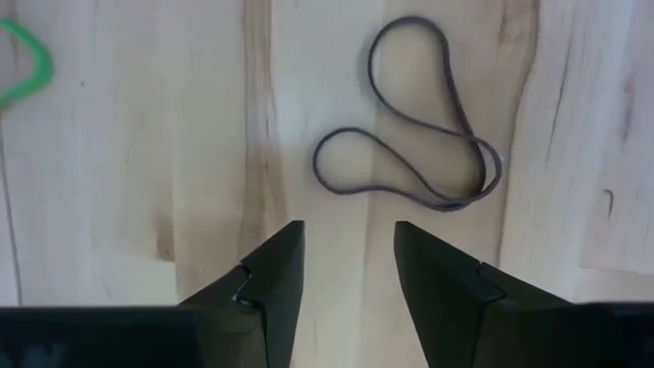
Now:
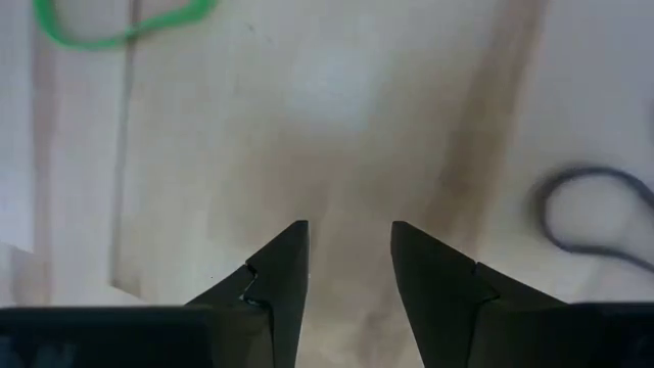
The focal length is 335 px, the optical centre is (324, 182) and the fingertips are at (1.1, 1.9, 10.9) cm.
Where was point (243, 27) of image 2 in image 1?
[77, 83]
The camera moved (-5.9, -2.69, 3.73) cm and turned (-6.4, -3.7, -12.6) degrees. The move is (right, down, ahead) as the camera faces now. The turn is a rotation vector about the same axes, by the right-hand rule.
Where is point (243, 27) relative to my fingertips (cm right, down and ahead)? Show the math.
Same point in image 1: (77, 83)
Lens distortion: small
With the camera's turn undone = (77, 83) rotated by (6.4, 3.7, 12.6) degrees = (129, -4)
Shift in x = 129 - 243 = -114 px
Pixels from centre = 129 - 324 = -195 px
Depth = (focal length * move right - pixels from centre * move ahead) / shift = (335 * (-5.9) - (-195) * 3.73) / (-114) = (-1976.5 - (-727.35)) / (-114) = -1249.15 / (-114) = 11.0 cm
Right of the camera = (x - centre x) * depth / focal length = (243 - 324) * 11.0 / 335 = -2.7 cm
Down from the camera = (y - centre y) * depth / focal length = (27 - 182) * 11.0 / 335 = -5.1 cm
Offset = (right, down, depth) - fingertips = (-2.7, -5.1, 11.0) - (1.1, 1.9, 10.9) = (-3.8, -7.0, 0.1) cm
Would closing now pinch that exact spot? no
